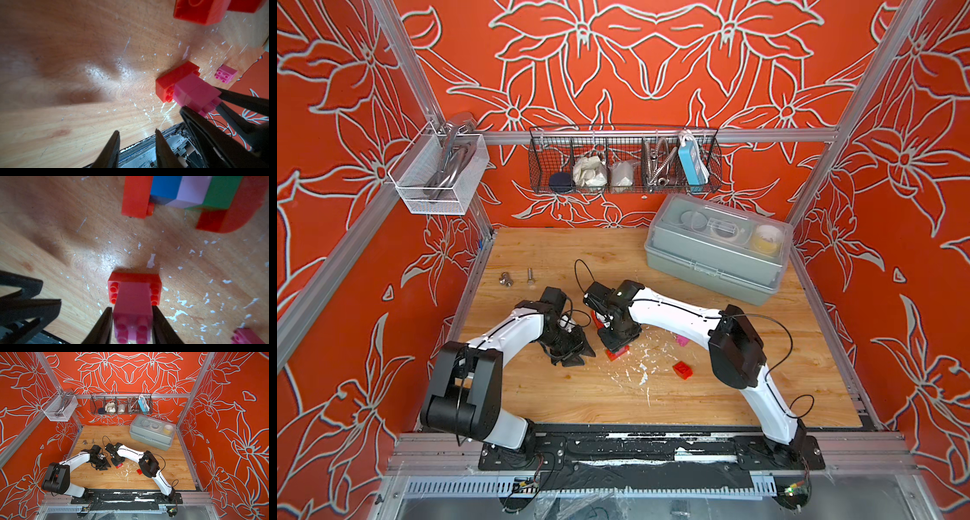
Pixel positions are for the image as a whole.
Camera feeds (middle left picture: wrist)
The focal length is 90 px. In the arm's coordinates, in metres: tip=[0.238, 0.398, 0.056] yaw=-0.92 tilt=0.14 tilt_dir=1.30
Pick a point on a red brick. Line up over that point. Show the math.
Red brick: at (134, 277)
Where the gripper would land: (132, 311)
Gap right in the picture ≈ 0.000 m
Gap up in the picture ≈ 0.018 m
Picture right, in the arm's axes = (cos(yaw), sin(yaw)) = (cos(-0.92), sin(-0.92)) = (0.606, -0.796)
Picture up, in the arm's axes = (-sin(yaw), cos(yaw)) = (0.796, 0.606)
Move = gap right * picture right + gap up * picture up = 0.000 * (0.606, -0.796) + 0.018 * (0.796, 0.606) = (0.014, 0.011) m
Target = tip + move = (0.238, 0.398) + (0.014, 0.011) = (0.252, 0.409) m
Distance to move = sqrt(0.014^2 + 0.011^2) = 0.018 m
Lined up before the move (within 0.02 m)? 0.018 < 0.02, so yes
